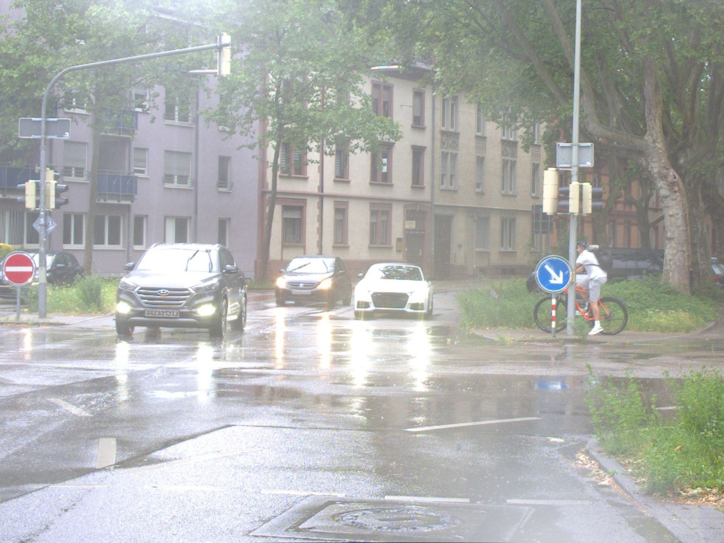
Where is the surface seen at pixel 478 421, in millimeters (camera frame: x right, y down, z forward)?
(2067, 2652, 27660)

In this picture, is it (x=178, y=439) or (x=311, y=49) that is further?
(x=311, y=49)

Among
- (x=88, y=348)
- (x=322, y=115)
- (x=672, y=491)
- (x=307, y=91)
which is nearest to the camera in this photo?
(x=672, y=491)

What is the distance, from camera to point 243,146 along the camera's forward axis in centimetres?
7106

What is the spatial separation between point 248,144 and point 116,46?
2026cm

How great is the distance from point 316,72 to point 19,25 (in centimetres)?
1343

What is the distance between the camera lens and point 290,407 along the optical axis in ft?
45.2

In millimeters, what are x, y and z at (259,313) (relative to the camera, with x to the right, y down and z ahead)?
(-1980, 801, 29993)

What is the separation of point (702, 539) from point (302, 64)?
55951mm

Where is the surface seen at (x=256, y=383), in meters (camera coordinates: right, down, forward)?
(-1.11, 1.18, 16.39)

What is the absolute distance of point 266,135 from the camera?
72.6m

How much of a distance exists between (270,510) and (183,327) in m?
17.8

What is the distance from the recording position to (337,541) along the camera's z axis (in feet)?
25.5

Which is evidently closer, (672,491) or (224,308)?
(672,491)

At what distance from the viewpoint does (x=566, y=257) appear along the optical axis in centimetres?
2758

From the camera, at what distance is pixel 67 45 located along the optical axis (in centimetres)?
5320

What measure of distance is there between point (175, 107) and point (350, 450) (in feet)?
186

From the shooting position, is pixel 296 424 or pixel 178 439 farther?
pixel 296 424

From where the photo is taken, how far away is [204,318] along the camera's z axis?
26361 mm

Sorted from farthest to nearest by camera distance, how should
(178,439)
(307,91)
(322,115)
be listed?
(307,91) > (322,115) > (178,439)

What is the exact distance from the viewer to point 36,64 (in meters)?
52.0

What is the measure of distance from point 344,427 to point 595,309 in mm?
18612

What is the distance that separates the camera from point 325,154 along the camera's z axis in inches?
3012
